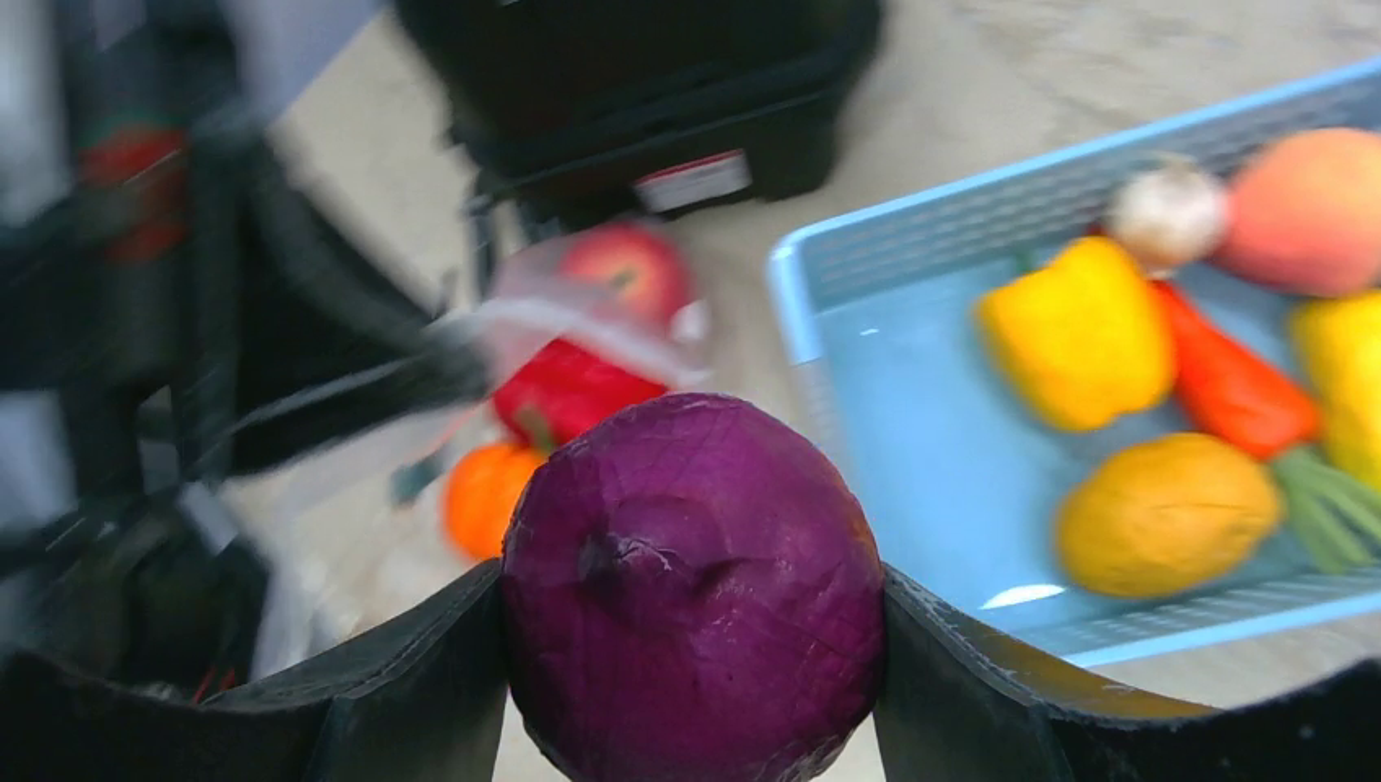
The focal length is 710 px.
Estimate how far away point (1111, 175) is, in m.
0.330
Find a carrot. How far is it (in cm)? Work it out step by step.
Position in the image: (1230, 383)
Endpoints: (1236, 446), (1302, 389)
Size in pixels = sqrt((1302 - 1236)^2 + (446 - 389)^2) = 87 px
Actual size: about 3.8 cm
Depth = focal length * actual size / size in pixels = 710 * 3.8 / 87 = 31.0 cm
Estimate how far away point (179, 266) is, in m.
0.117
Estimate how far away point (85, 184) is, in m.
0.099
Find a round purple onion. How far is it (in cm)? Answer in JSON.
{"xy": [691, 595], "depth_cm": 9.8}
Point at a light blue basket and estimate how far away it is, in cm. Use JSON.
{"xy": [784, 277], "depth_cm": 32.8}
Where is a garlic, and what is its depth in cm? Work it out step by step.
Position in the image: (1165, 214)
Endpoints: (1130, 176), (1209, 252)
Size in pixels = sqrt((1209 - 1130)^2 + (252 - 176)^2) = 110 px
Actual size: about 4.8 cm
Depth = focal length * actual size / size in pixels = 710 * 4.8 / 110 = 31.0 cm
